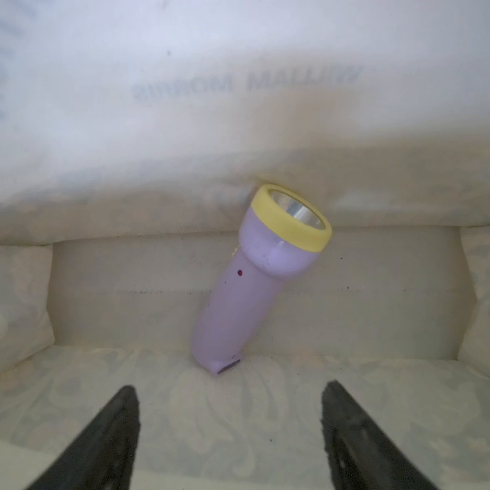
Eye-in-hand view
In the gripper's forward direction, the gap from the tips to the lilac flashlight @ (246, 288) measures 0.068 m.
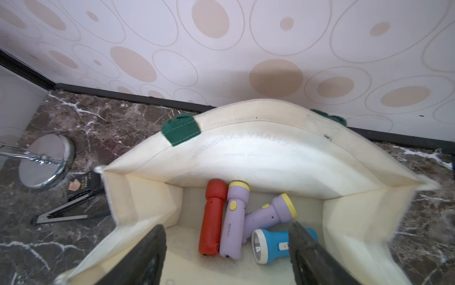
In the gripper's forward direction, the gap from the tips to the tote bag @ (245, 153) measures 0.160 m.
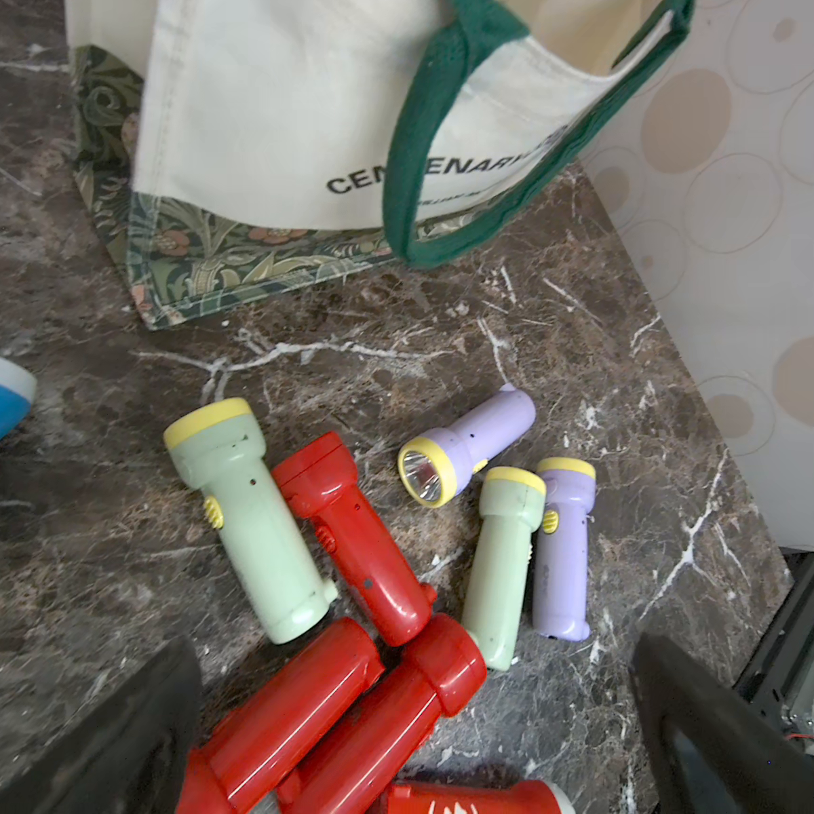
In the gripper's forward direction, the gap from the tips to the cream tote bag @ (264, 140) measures 0.151 m.
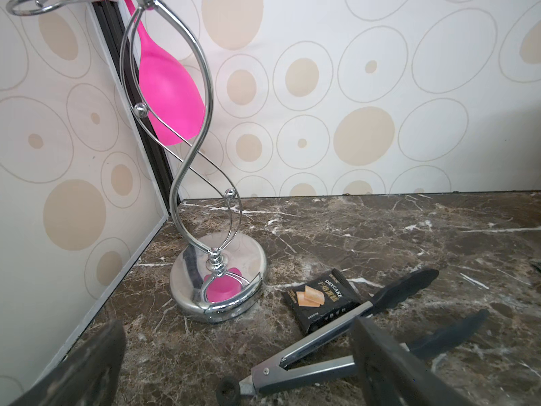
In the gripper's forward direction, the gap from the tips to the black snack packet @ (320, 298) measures 0.127 m.
